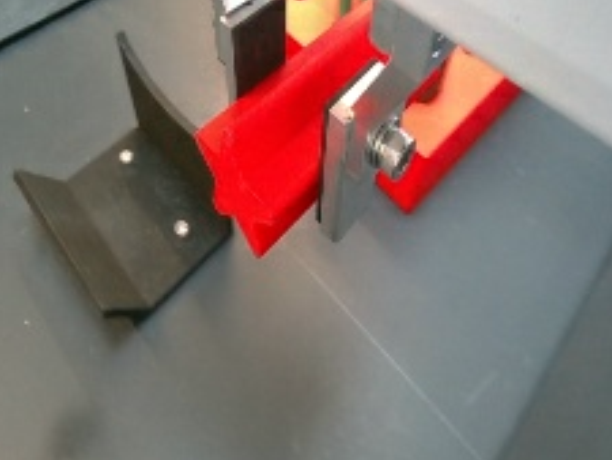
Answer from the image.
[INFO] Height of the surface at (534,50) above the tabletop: 0.227 m
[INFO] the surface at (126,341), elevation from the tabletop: 0.000 m
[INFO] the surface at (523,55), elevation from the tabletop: 0.226 m
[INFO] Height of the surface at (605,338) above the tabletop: 0.023 m
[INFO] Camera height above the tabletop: 0.264 m
